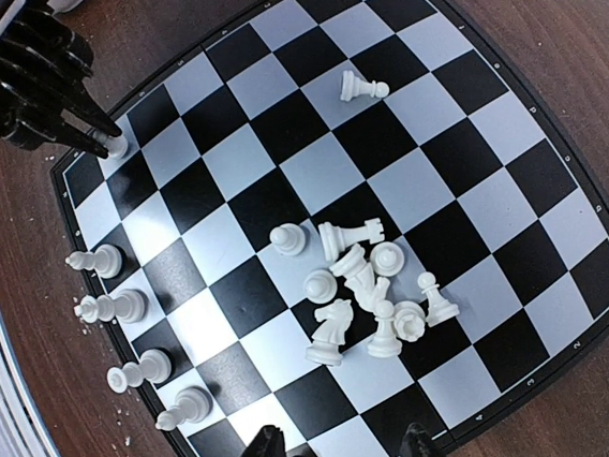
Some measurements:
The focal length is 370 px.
How far must the jaws travel forward to reach the level of the small pawn at (193, 401) in millimetres?
59
Would the hand remain short of the white pawn at (154, 369) following a 40 mm forward move along its axis?
Yes
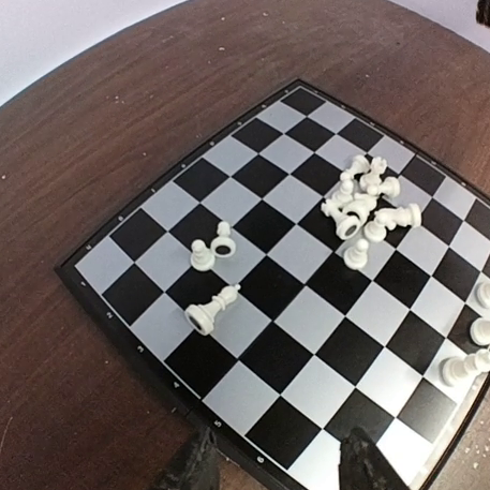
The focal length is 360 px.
How far must the jaws travel forward to reach the level of the white pawn at (484, 329) in millimetres?
109
Would the hand remain short of the small pawn at (488, 292) following a 200 mm forward move along its axis?
No
